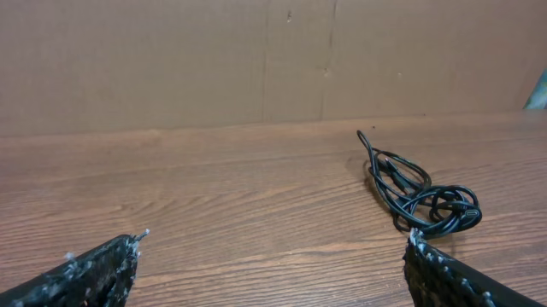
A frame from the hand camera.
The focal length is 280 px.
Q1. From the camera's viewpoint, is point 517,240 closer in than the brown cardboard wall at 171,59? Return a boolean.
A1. True

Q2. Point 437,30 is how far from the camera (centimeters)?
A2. About 64.8 cm

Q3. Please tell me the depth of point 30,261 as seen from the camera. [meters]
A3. About 0.288 m

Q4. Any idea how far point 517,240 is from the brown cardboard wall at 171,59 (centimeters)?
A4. About 61.8 cm

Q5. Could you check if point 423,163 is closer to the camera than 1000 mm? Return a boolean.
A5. True

